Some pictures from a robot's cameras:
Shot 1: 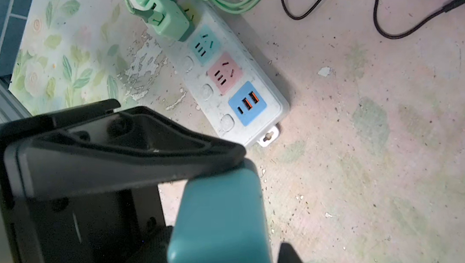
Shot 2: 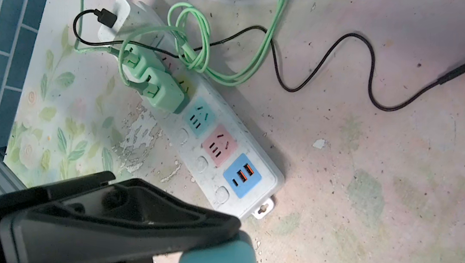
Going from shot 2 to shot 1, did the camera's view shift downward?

Yes

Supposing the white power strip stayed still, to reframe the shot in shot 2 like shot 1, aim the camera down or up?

Down

